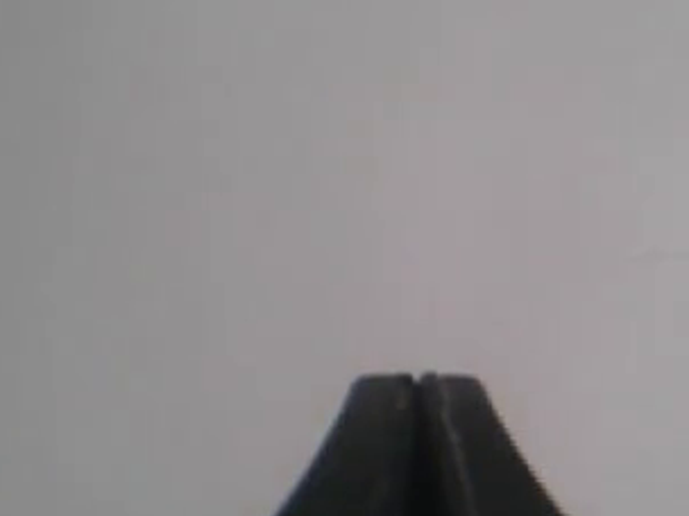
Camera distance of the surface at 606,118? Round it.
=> 0.53 m.
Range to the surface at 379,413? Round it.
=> 0.11 m.
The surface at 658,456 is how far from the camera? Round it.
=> 0.58 m.
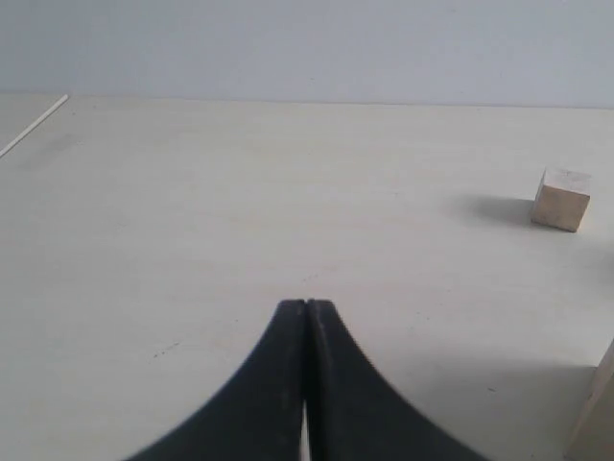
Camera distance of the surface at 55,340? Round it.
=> 0.33 m.
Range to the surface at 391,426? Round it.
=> 0.07 m.
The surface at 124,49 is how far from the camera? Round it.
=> 0.64 m.
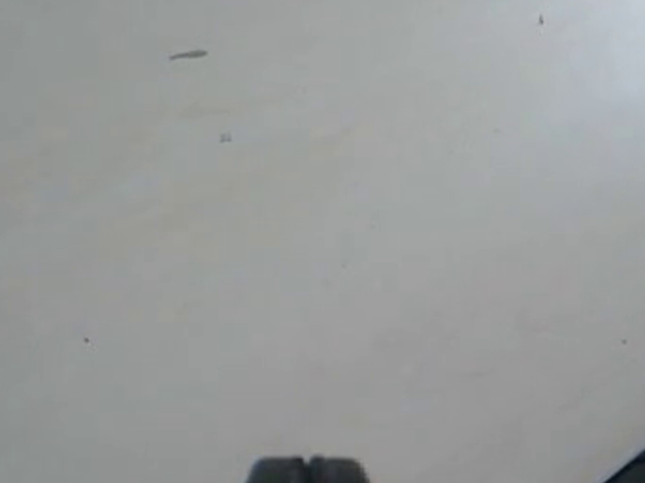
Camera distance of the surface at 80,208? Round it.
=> 0.31 m.
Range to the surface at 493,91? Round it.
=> 0.37 m.
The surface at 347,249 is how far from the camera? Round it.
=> 0.34 m.
